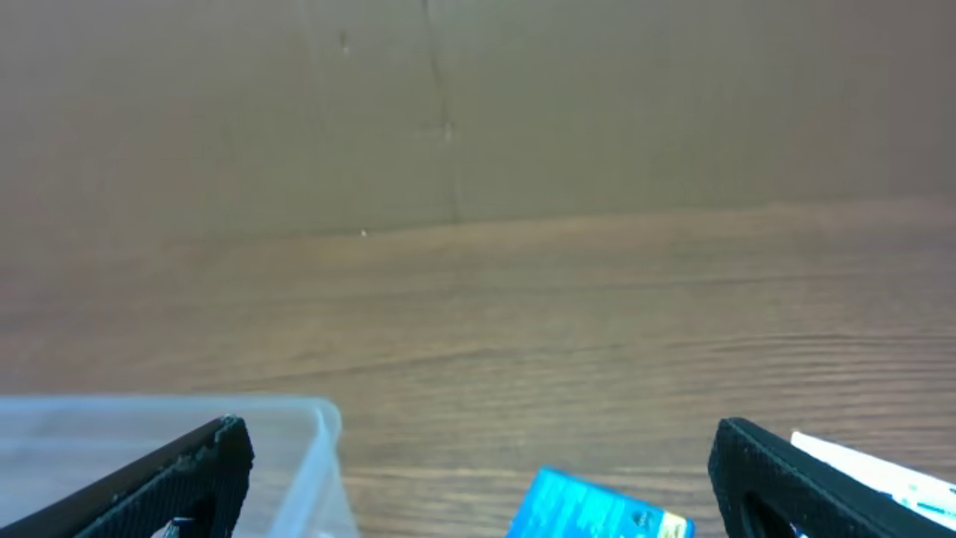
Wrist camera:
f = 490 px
Operator: In the direction the gripper is pointing, how far off is the container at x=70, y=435?
[A] 149 mm [B] 218 mm
Robot: B
Operator: Is the container left or right of the gripper, and by how much?
[A] left: 323 mm [B] right: 323 mm
Robot: A
